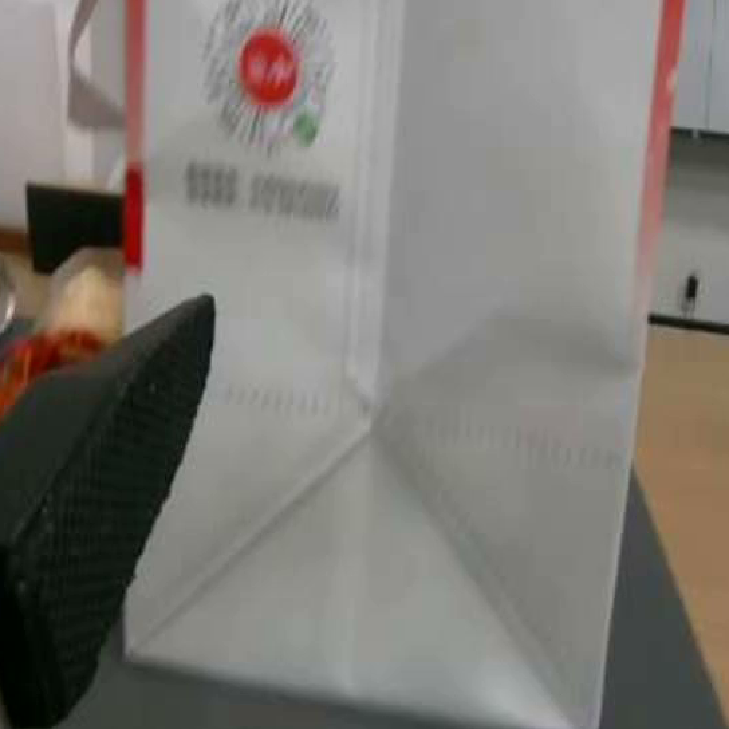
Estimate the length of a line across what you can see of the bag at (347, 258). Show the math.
Physical span ≈ 17.6 cm
Opposite edges: (147, 252), (638, 268)
Span in the image = sqrt((638 - 147)^2 + (268 - 252)^2) = 491 px
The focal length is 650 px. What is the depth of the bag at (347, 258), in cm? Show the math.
Depth = focal length * physical span / span in the image = 650 * 17.6 / 491 = 23.3 cm
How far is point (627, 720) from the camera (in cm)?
25.2
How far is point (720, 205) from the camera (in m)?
2.810
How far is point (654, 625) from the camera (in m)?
0.301
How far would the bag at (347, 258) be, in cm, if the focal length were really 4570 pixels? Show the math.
Depth = focal length * physical span / span in the image = 4570 * 17.6 / 491 = 163.8 cm
